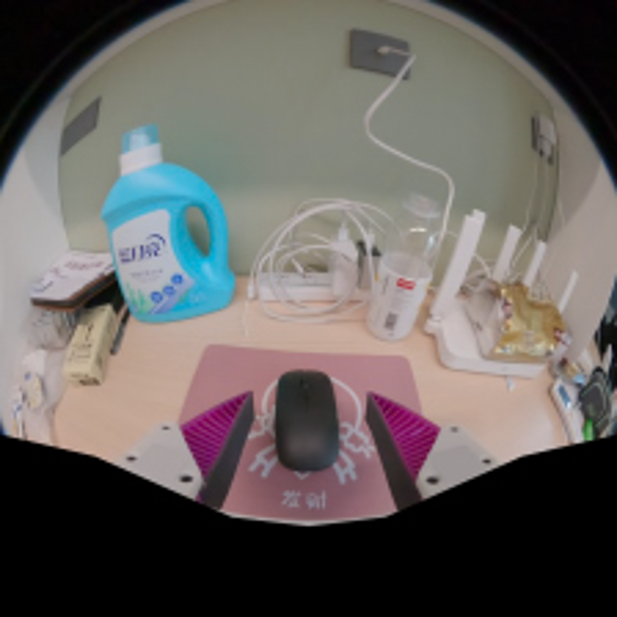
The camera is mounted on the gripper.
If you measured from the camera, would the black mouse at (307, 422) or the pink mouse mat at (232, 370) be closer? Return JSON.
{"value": "black mouse"}
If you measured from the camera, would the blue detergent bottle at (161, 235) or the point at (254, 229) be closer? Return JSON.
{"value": "blue detergent bottle at (161, 235)"}
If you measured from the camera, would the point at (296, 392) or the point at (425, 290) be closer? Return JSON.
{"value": "point at (296, 392)"}
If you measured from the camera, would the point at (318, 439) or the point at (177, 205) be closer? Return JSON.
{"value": "point at (318, 439)"}
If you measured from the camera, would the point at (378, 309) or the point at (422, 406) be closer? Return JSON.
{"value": "point at (422, 406)"}
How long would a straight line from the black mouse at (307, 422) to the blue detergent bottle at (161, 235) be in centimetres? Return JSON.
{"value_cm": 26.0}
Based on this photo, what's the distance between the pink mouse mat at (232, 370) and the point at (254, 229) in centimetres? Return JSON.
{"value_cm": 22.1}
